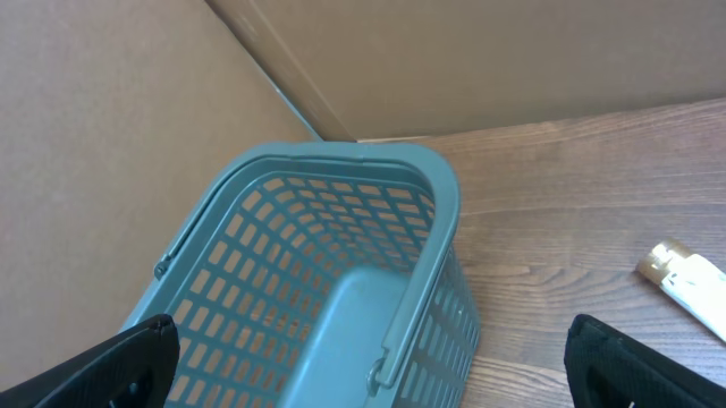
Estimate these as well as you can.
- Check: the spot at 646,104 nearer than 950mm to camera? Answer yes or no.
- Yes
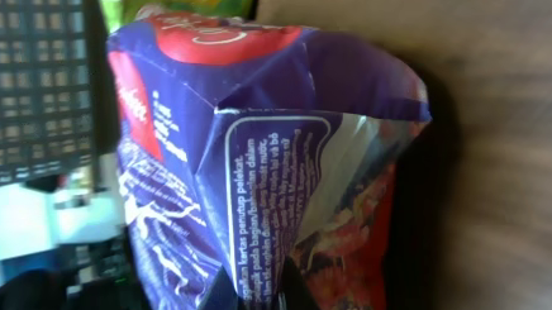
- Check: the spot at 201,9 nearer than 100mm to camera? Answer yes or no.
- No
